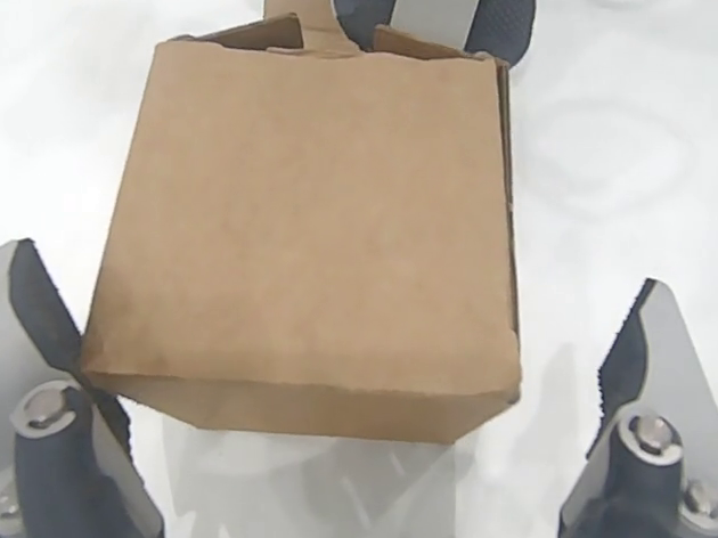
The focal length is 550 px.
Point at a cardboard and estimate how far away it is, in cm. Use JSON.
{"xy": [308, 259], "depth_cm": 10.4}
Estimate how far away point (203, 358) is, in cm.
9.6
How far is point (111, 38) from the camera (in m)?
0.235
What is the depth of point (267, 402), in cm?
11.3
